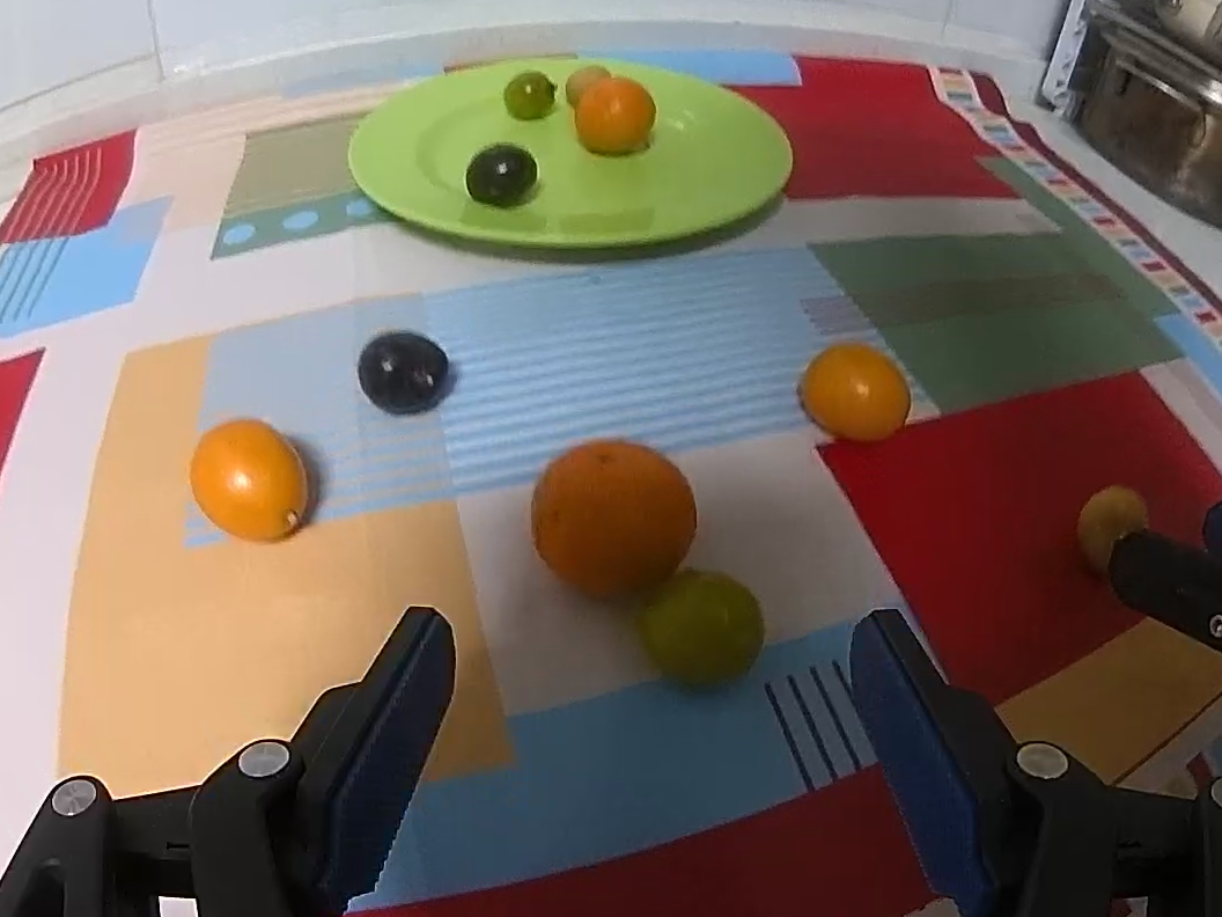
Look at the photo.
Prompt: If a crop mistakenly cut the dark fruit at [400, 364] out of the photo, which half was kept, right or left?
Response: Right.

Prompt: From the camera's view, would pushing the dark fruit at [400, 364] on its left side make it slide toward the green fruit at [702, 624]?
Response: Yes.

